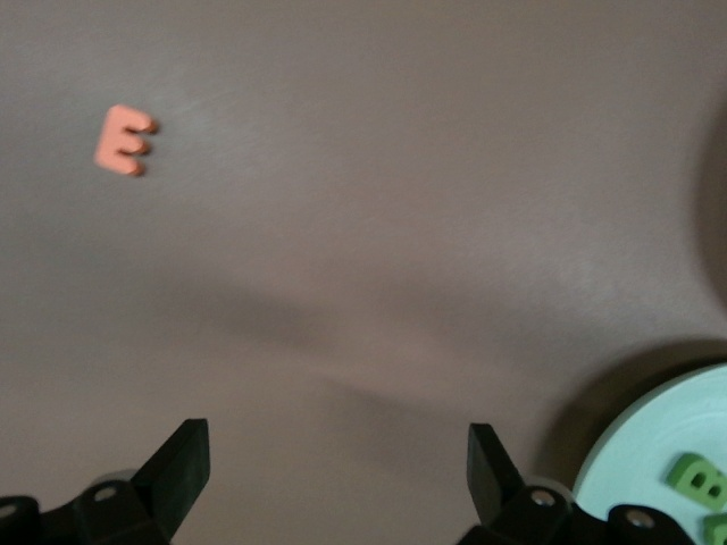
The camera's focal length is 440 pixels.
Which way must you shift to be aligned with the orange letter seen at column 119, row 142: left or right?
Should be left.
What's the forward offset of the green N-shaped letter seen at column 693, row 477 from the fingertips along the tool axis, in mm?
That'd be 80 mm.
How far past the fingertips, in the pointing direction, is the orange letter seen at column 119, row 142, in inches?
Roughly 2.8 in.
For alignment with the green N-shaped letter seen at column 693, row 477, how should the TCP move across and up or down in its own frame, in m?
You'd move 0.196 m right and 0.059 m down.
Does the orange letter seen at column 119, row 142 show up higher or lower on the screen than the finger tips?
The orange letter seen at column 119, row 142 is higher in the picture.
